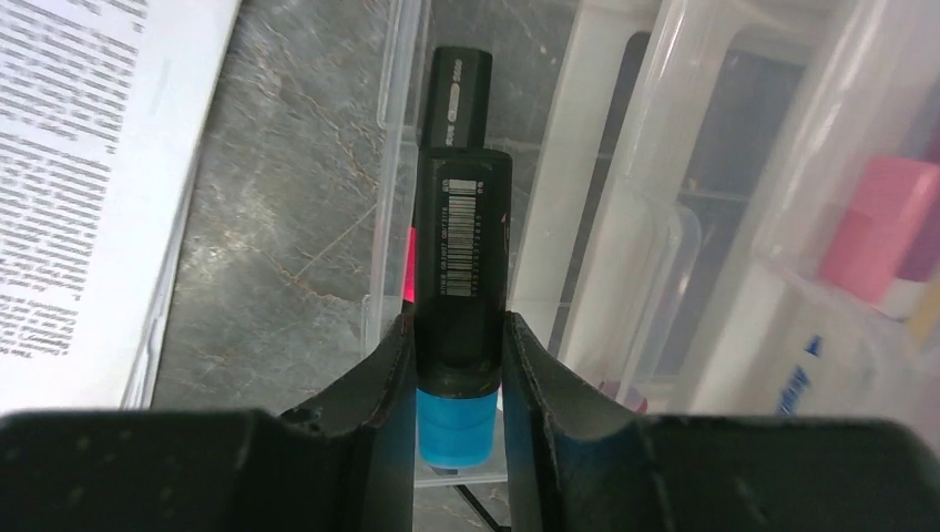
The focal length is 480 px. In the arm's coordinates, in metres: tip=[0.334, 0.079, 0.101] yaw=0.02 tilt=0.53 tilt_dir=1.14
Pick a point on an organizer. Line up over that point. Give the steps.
Organizer: at (696, 116)
Where the gripper would land: (462, 321)
Error right in the picture ~ 0.085 m
Error up in the picture ~ 0.057 m
Picture right, in the arm's axes = (cos(yaw), sin(yaw)) = (cos(0.02), sin(0.02)) = (1.000, 0.020)
Picture up, in the arm's axes = (-sin(yaw), cos(yaw)) = (-0.020, 1.000)
Move = error right * picture right + error up * picture up = 0.085 * (1.000, 0.020) + 0.057 * (-0.020, 1.000) = (0.084, 0.059) m
Goal = tip + move = (0.334, 0.079) + (0.084, 0.059) = (0.418, 0.138) m
Length of the move = sqrt(0.084**2 + 0.059**2) = 0.103 m
Lined up to begin with (within 0.02 m)? 0.103 >= 0.02, so no
